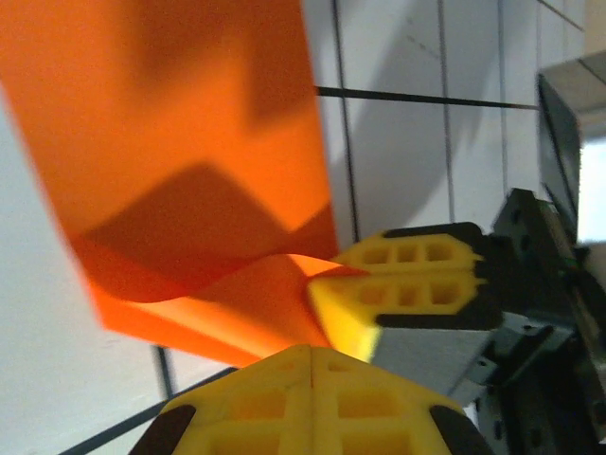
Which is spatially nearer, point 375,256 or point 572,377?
point 572,377

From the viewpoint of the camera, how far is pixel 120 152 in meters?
0.106

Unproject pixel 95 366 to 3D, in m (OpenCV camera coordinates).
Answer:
(-0.058, 0.038, 0.104)

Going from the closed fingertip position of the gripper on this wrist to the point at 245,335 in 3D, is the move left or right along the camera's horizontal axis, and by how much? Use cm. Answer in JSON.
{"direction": "left", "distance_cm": 2.1}

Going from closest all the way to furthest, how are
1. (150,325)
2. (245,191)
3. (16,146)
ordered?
(16,146), (150,325), (245,191)

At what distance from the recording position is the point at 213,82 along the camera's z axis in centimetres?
12.4

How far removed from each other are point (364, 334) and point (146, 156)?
0.090 m

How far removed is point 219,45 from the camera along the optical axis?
0.124 m

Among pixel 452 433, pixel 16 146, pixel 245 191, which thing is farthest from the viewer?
pixel 245 191

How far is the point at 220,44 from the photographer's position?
0.124m

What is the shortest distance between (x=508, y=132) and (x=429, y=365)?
26.1cm

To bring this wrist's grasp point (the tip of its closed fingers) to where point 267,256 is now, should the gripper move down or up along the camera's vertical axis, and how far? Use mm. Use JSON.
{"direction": "up", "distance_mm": 24}

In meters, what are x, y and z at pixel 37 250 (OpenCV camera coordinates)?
(-0.067, 0.005, 0.094)

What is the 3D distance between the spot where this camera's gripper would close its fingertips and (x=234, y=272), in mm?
50

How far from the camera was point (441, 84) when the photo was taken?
23.1 cm

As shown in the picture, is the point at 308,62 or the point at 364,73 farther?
the point at 364,73

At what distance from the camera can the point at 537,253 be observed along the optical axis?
0.437 feet

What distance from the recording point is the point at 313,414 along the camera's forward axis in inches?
2.43

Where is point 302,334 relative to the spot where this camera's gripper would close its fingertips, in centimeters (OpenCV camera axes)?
(-0.1, 0.7, 5.4)

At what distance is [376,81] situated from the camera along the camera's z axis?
0.186 meters

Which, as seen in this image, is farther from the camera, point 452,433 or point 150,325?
point 150,325

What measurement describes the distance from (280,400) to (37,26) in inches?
4.08

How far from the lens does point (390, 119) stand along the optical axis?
196mm

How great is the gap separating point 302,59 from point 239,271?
8.9cm

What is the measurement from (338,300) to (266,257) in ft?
0.103

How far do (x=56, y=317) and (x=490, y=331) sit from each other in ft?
0.402

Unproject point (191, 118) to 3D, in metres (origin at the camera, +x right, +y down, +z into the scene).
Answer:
(-0.035, -0.036, 0.120)
